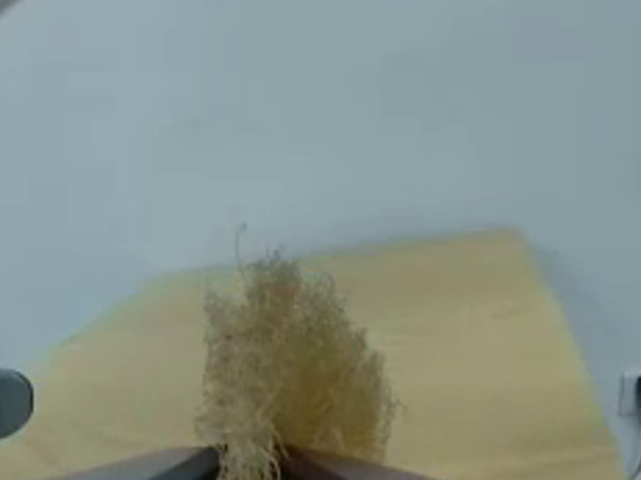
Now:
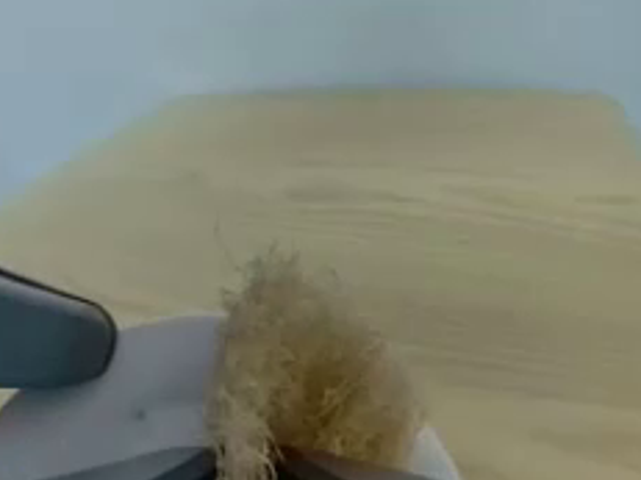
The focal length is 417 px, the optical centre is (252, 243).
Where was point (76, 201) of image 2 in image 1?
[86, 370]
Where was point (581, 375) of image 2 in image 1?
[489, 442]
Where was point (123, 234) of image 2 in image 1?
[134, 394]
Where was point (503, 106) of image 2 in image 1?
[430, 255]
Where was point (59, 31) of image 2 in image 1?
[55, 220]
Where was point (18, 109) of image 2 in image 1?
[13, 287]
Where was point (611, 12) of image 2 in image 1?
[504, 161]
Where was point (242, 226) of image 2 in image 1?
hidden
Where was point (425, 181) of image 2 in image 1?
[370, 327]
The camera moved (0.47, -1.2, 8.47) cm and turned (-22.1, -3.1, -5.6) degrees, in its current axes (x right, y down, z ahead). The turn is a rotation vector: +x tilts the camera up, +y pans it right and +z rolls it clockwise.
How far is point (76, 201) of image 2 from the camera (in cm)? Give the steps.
In image 1: (86, 370)
Lens distortion: too large to triangulate
Estimated depth ≈ 38.8 cm
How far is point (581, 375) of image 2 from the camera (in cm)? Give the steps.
In image 1: (489, 442)
Lens distortion: too large to triangulate
Estimated depth ≈ 13.5 cm
